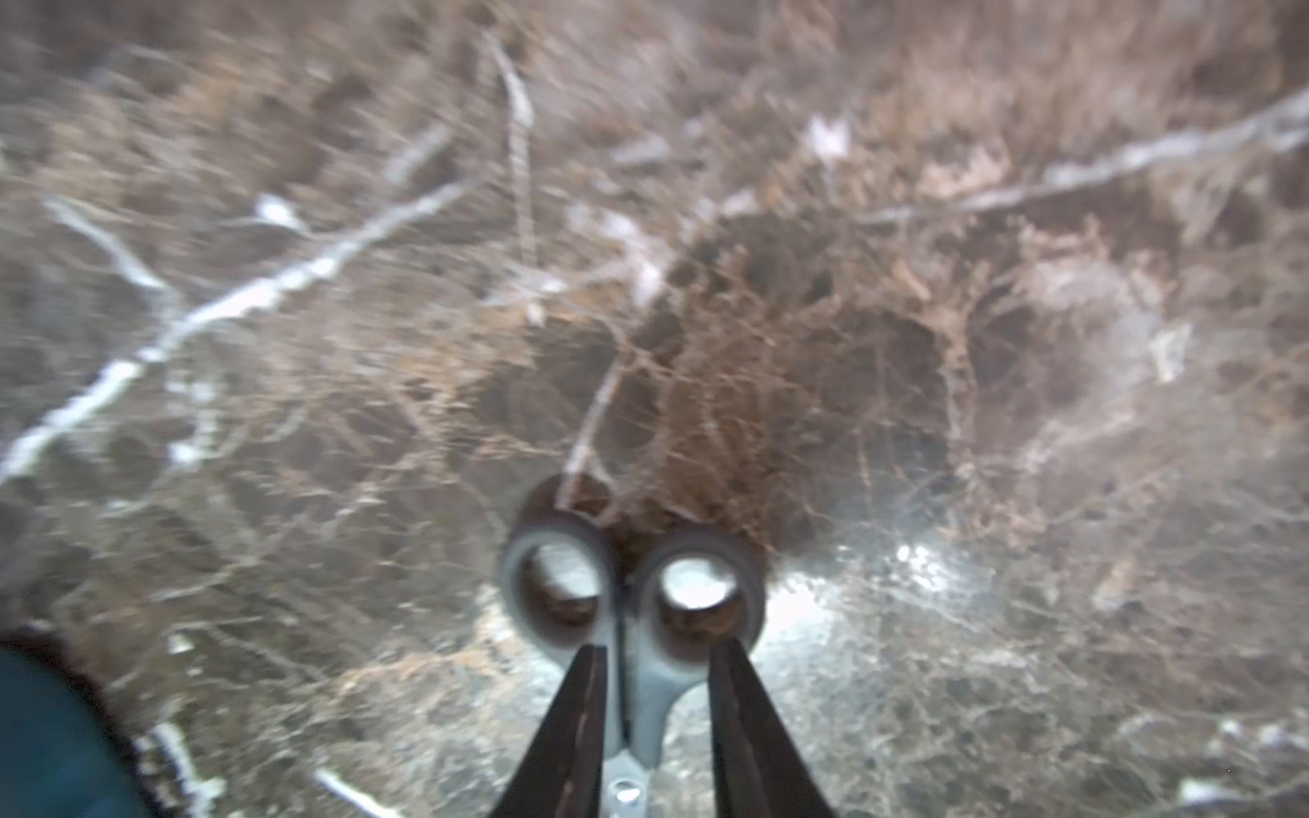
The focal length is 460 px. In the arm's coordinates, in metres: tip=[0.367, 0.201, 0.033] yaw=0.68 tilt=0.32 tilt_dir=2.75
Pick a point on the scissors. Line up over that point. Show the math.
Scissors: at (656, 660)
Where the gripper would land: (659, 633)
Offset right in the picture ≈ 0.000 m
Offset up in the picture ≈ -0.006 m
Picture right, in the arm's axes = (cos(yaw), sin(yaw)) = (cos(0.68), sin(0.68)) = (0.778, 0.629)
Picture up, in the arm's axes = (-sin(yaw), cos(yaw)) = (-0.629, 0.778)
Move = offset right * picture right + offset up * picture up = 0.000 * (0.778, 0.629) + (-0.006) * (-0.629, 0.778) = (0.004, -0.005) m
Goal = tip + move = (0.367, 0.201) + (0.004, -0.005) = (0.371, 0.196) m
Distance to move = sqrt(0.004^2 + (-0.005)^2) = 0.006 m
Lined up to begin with (within 0.02 m)? 0.006 < 0.02, so yes
